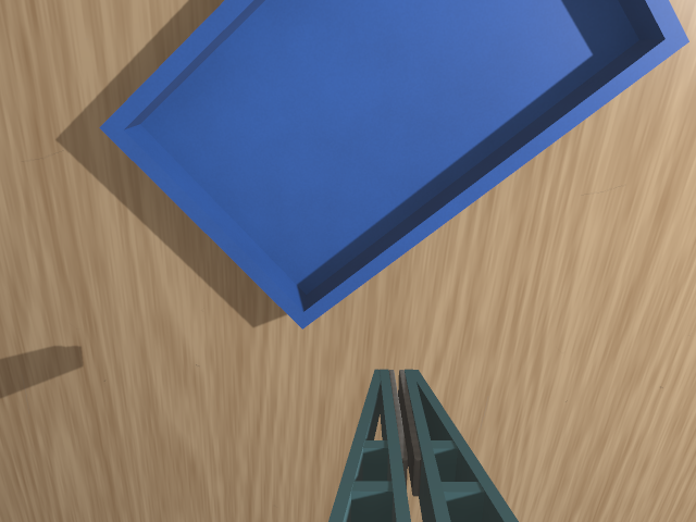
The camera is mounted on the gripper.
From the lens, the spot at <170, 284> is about 7.7 inches away.
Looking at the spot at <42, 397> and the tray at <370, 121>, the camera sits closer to the tray at <370, 121>.
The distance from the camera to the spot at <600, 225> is 7.3 inches.
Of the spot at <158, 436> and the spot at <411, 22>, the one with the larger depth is the spot at <158, 436>.
